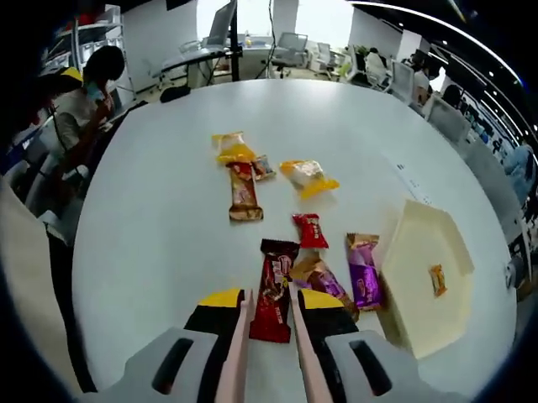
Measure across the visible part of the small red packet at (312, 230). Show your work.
Actual span ~ 2.2 cm
Opposite edges: (299, 234), (320, 228)
Span in pixels = sqrt((320 - 299)**2 + (234 - 228)**2) = 22 px
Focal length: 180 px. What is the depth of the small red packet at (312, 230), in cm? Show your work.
Depth = focal length * actual span / span in pixels = 180 * 2.2 / 22 = 18.0 cm
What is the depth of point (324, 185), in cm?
19.4
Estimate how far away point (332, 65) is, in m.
2.90
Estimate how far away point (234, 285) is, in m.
0.15
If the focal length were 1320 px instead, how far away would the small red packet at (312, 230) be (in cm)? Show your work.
Depth = focal length * actual span / span in pixels = 1320 * 2.2 / 22 = 132.0 cm
